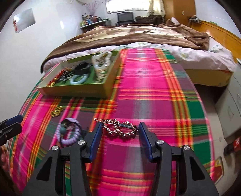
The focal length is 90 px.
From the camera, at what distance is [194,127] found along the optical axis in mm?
105

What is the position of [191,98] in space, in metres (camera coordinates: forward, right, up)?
(0.139, 0.138, 0.006)

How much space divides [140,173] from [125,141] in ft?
0.17

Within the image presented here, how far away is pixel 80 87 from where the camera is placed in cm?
16.0

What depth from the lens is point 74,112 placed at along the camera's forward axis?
163mm

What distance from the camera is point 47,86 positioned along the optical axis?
23.6 centimetres

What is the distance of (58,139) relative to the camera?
124 mm

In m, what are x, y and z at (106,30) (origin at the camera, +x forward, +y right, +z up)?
(0.935, -0.171, 0.912)

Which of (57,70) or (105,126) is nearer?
(105,126)

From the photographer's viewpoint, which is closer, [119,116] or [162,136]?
[162,136]

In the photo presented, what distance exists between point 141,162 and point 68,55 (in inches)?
29.43

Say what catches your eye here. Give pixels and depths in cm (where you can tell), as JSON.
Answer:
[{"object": "plaid tablecloth", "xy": [150, 98], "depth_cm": 15.6}, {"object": "small gold chain", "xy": [56, 111]}, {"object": "purple coil hair tie", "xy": [67, 134]}, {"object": "rhinestone hair clip", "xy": [120, 128], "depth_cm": 12.8}]

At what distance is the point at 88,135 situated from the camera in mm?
88

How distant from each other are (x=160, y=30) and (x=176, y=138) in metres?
1.29

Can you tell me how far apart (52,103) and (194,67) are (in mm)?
723

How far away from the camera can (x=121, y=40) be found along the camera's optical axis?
578 mm

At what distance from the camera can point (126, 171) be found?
91 mm

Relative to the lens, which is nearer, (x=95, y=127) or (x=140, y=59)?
(x=95, y=127)
